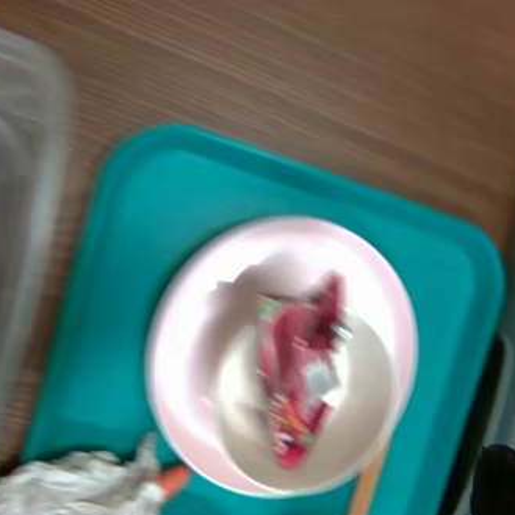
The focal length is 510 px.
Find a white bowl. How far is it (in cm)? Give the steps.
Position in the image: (279, 252)
Edges: (281, 218), (281, 495)
Size in pixels = 495 − 218 = 277 px
Real size ≈ 17.1 cm
Depth = focal length × real size ÷ size in pixels = 510 × 17.1 ÷ 277 = 31.5 cm
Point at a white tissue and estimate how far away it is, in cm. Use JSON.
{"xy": [86, 493], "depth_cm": 30.0}
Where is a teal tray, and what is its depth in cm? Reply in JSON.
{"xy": [188, 182], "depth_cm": 32.3}
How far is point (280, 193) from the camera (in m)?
0.340
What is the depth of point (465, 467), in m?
0.380
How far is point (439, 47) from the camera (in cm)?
36.5
